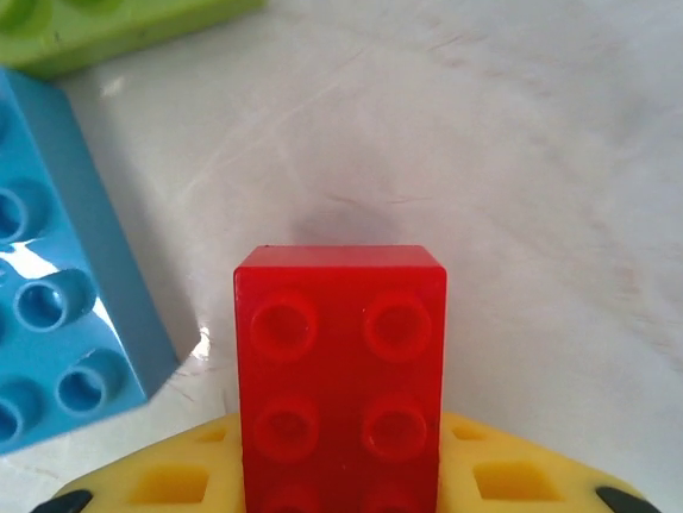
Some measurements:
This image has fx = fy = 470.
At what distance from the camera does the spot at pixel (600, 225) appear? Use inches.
It's about 4.0 inches away.
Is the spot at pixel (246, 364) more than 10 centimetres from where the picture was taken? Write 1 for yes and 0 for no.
0
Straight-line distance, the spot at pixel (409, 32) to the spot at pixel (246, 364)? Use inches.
Just about 2.9 inches.
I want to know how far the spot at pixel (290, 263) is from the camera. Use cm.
That's 6.7 centimetres.
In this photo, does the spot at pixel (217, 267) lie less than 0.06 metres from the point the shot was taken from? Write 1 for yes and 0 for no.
0
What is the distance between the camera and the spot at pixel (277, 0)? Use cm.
The spot at pixel (277, 0) sits about 9.4 centimetres away.
